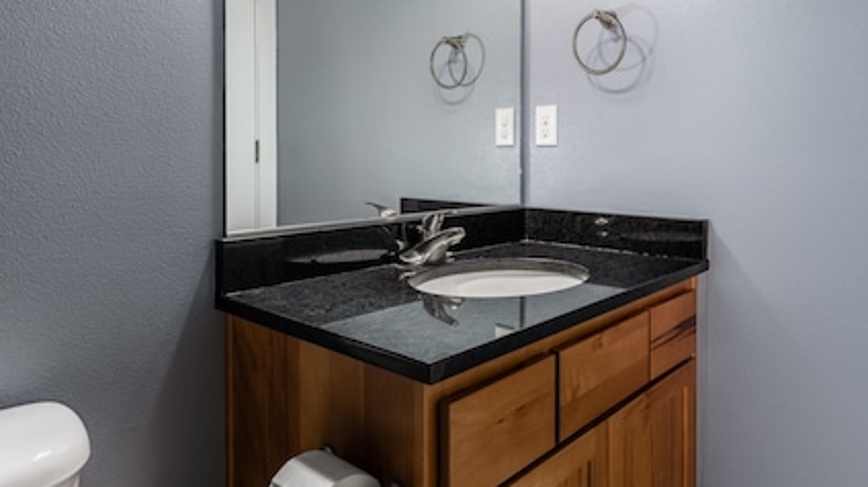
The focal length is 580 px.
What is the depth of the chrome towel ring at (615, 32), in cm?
161.9
